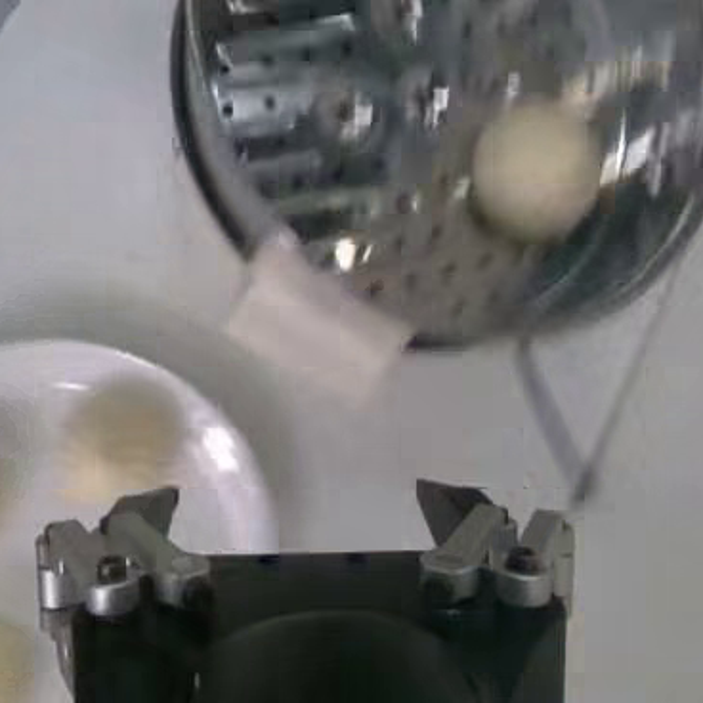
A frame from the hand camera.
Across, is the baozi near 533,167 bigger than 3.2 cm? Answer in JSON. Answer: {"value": true}
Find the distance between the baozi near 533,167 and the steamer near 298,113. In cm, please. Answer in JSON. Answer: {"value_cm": 13.3}
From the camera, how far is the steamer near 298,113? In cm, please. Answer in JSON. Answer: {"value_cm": 35.4}
